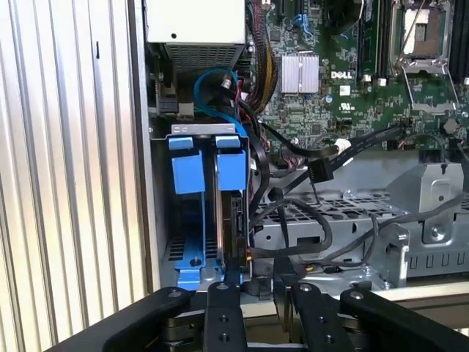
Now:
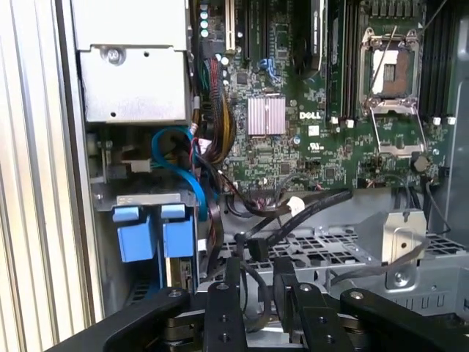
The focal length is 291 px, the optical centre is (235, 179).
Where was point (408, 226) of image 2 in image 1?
[446, 179]
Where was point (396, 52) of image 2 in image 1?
[428, 11]
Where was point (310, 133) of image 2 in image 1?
[341, 93]
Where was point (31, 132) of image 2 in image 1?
[63, 89]
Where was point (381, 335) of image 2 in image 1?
on the gripper
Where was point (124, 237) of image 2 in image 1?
[177, 167]
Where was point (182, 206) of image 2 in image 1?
[236, 137]
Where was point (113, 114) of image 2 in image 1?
[173, 36]
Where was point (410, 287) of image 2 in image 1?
[447, 241]
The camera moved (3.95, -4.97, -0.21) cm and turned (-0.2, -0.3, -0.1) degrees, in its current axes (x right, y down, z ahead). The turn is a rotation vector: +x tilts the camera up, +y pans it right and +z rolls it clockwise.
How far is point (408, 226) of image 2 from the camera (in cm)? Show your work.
Same point in image 1: (446, 179)
Lens distortion: small
Corrected for the turn = (446, 179) rotated by (0.2, 0.3, 0.1) degrees = (448, 178)
Parallax in y = 178 - 226 = -48 px
Pixels from centre = 178 - 179 = -1 px
Depth = (focal length · move down - pixels from centre · move ahead) / parallax = (291 · (-4.97) - (-1) · (-0.21)) / (-48) = (-1446.27 - 0.21) / (-48) = -1446.48 / (-48) = 30.1 cm
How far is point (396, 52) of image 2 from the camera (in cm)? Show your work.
Same point in image 1: (428, 11)
Lens distortion: small
Corrected for the turn = (428, 11) rotated by (0.2, 0.3, 0.1) degrees = (431, 9)
Parallax in y = 9 - 52 = -43 px
Pixels from centre = 9 - 179 = -170 px
Depth = (focal length · move down - pixels from centre · move ahead) / parallax = (291 · (-4.97) - (-170) · (-0.21)) / (-43) = (-1446.27 - 35.7) / (-43) = -1481.97 / (-43) = 34.5 cm
